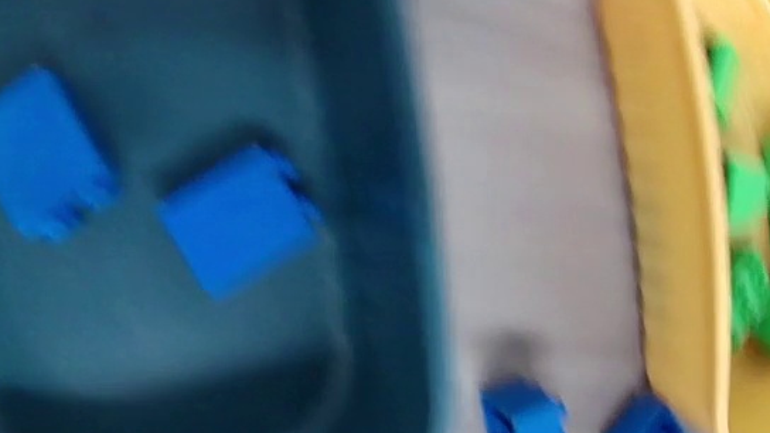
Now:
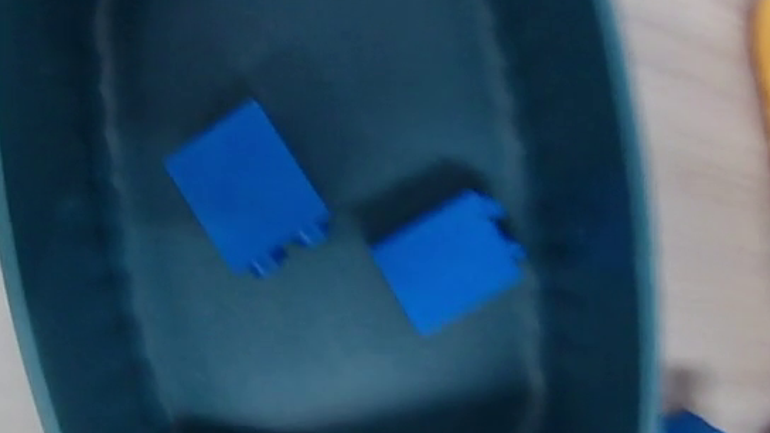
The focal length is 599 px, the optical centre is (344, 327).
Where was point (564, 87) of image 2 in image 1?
[353, 38]
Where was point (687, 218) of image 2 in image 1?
[512, 177]
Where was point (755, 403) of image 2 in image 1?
[606, 371]
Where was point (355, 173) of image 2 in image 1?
[151, 137]
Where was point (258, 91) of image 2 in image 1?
[63, 62]
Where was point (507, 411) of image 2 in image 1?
[313, 376]
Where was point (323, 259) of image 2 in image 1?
[119, 224]
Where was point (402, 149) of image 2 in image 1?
[198, 111]
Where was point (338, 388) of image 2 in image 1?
[138, 354]
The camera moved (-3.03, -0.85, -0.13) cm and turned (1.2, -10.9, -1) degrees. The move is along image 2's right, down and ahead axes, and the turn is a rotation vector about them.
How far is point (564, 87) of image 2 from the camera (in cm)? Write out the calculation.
Match in image 1: (353, 38)
Lens distortion: too large to triangulate
Depth by eye: about 15.3 cm
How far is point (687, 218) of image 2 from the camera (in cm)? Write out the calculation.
Match in image 1: (512, 177)
Lens distortion: too large to triangulate
Depth by eye: about 20.1 cm
